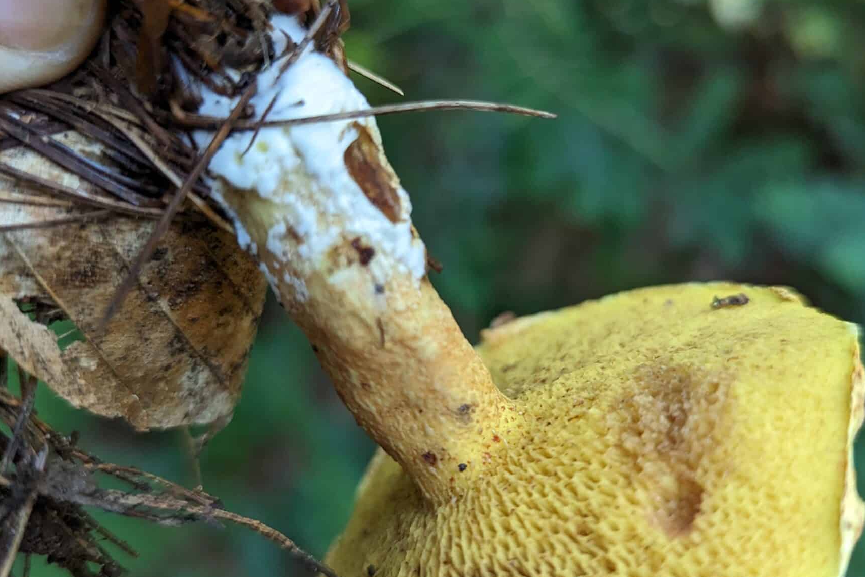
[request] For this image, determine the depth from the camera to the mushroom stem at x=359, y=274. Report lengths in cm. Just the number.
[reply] 9.8
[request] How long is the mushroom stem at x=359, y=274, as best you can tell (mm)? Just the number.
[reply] 43
